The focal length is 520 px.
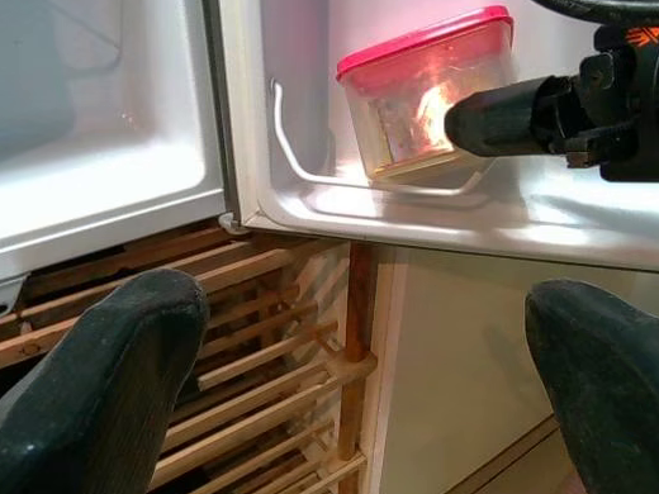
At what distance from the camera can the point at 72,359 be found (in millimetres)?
64

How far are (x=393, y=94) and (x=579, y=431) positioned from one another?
8.25 inches

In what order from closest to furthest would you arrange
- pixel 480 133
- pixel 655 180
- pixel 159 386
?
pixel 159 386 < pixel 655 180 < pixel 480 133

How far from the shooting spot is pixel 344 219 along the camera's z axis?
293 mm

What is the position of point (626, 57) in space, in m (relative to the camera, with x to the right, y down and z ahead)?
(0.090, -0.057, 0.157)

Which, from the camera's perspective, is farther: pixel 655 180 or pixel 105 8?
pixel 105 8

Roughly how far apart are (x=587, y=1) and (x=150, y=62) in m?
0.396

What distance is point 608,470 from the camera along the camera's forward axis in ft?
0.242

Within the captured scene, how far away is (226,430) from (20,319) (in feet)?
0.774

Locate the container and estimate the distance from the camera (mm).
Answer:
[425, 99], 257 mm

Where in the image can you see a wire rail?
(319, 179)

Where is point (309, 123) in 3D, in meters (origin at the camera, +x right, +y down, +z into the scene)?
(-0.011, -0.072, 0.306)

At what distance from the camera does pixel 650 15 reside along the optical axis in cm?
11.6

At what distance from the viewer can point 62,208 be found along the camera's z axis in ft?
1.243

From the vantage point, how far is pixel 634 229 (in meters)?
0.262

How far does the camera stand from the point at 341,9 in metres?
0.294

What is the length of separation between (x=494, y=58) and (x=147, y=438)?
22.8 cm

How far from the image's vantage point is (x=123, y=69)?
1.625ft

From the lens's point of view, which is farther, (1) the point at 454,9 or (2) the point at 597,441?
(1) the point at 454,9
